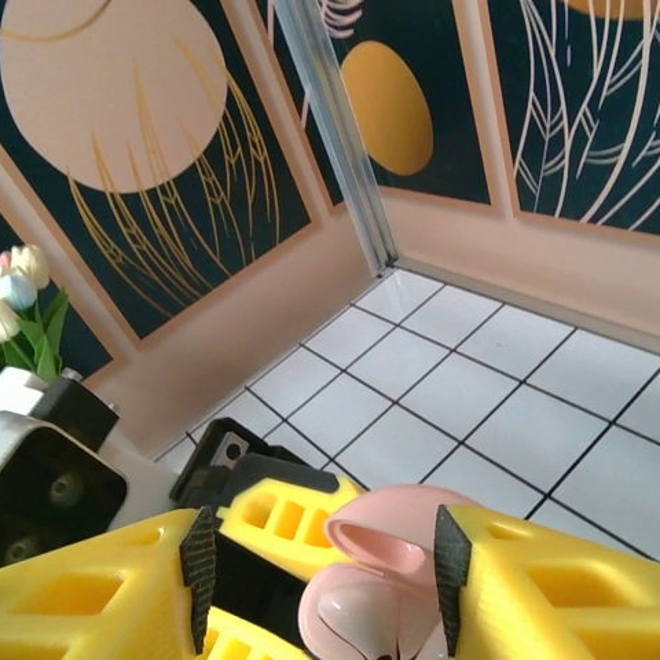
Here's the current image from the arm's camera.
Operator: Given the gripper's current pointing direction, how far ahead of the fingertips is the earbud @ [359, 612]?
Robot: about 0.9 centimetres
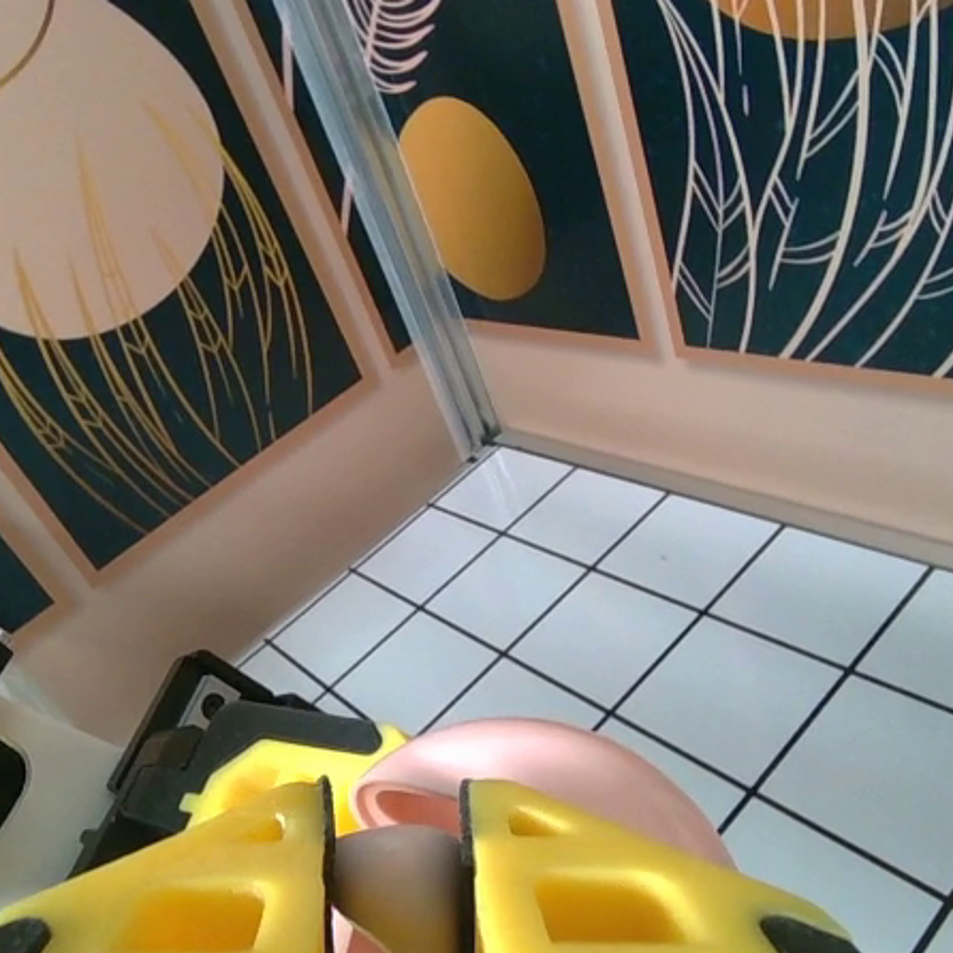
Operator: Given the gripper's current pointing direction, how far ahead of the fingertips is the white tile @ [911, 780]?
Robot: about 25.8 centimetres
